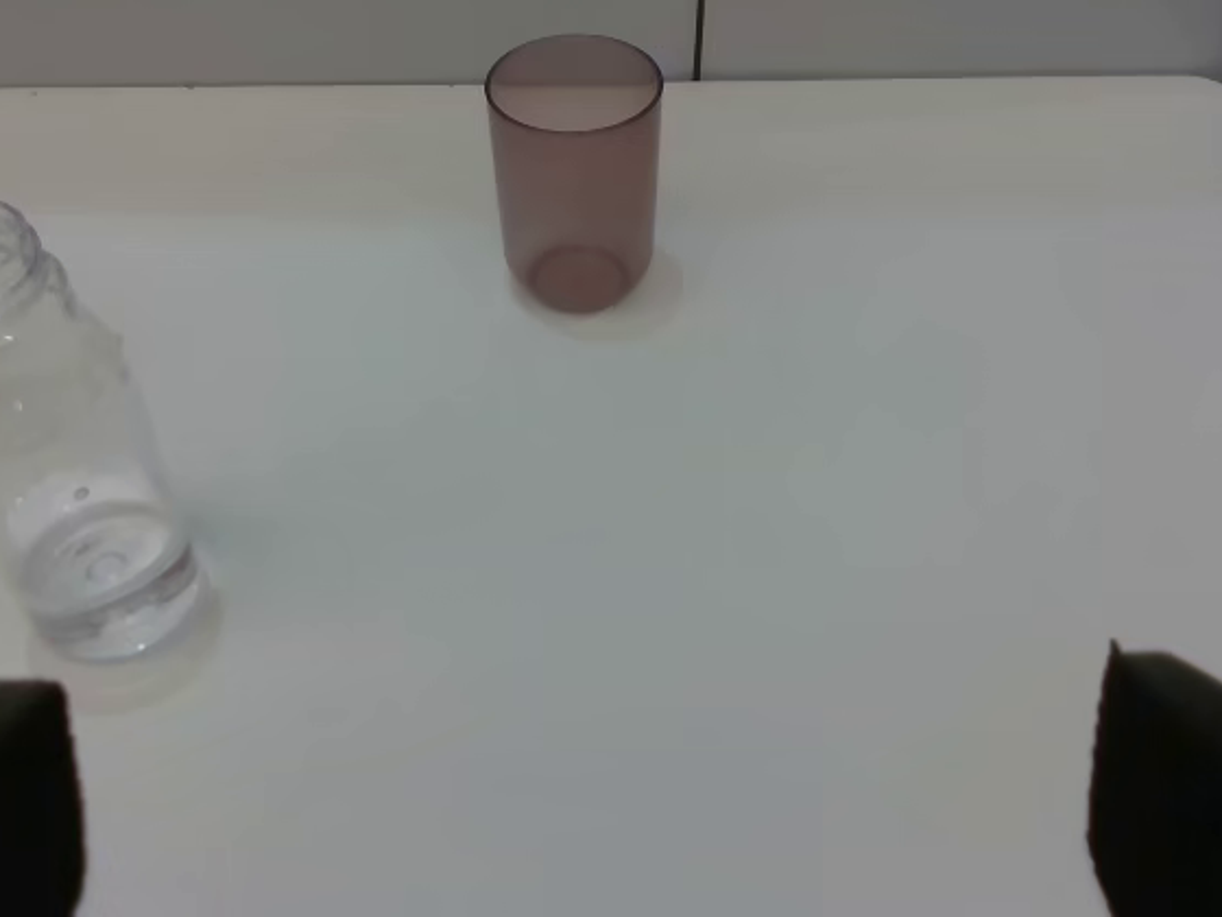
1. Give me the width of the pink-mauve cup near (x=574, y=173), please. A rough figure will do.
About 6 cm
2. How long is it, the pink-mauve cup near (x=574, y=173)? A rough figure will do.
About 11 cm
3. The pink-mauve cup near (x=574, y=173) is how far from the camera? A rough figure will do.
About 50 cm
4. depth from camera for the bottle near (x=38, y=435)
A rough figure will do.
About 38 cm
